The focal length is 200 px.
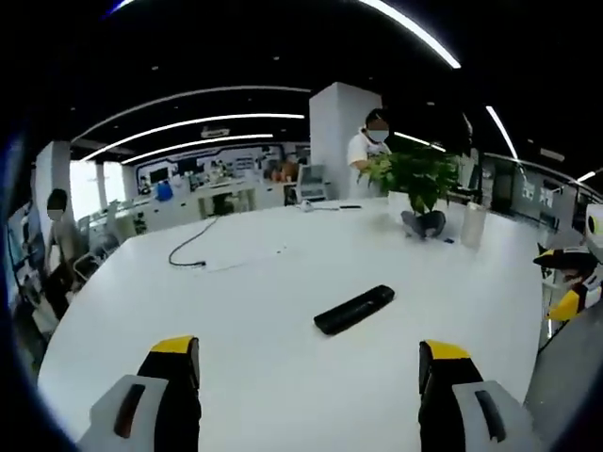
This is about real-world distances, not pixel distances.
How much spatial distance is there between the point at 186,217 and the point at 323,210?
1.981m

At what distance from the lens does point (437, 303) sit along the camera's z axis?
0.963ft

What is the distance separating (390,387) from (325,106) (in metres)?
3.562

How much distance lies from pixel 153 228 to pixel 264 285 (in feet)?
8.041

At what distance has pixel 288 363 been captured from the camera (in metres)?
0.213

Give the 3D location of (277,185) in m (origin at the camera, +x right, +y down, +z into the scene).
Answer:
(-0.465, -0.763, 2.616)

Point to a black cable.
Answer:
(171, 257)

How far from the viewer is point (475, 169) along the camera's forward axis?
1165 mm

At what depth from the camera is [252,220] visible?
83.6 centimetres

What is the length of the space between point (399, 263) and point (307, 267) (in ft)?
0.726

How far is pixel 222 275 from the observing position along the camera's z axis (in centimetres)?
41.7

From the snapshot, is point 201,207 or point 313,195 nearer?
point 201,207

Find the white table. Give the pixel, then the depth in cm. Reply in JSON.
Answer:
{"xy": [264, 282], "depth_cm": 38.8}

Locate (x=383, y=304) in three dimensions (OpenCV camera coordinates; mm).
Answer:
(121, 105, 307)

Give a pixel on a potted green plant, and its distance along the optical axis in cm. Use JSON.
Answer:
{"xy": [419, 184], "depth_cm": 59.7}

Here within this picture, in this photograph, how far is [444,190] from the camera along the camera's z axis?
578mm

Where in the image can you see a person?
(369, 151)

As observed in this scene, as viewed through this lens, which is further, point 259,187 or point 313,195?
point 313,195

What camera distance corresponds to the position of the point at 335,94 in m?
2.475

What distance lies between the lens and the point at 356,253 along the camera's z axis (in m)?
0.501

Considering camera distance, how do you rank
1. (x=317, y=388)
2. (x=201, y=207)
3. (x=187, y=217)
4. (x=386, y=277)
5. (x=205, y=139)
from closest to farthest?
(x=317, y=388) < (x=386, y=277) < (x=187, y=217) < (x=201, y=207) < (x=205, y=139)

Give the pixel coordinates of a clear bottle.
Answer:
[473, 224]

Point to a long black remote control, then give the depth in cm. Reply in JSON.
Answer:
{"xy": [354, 309], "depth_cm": 28.8}
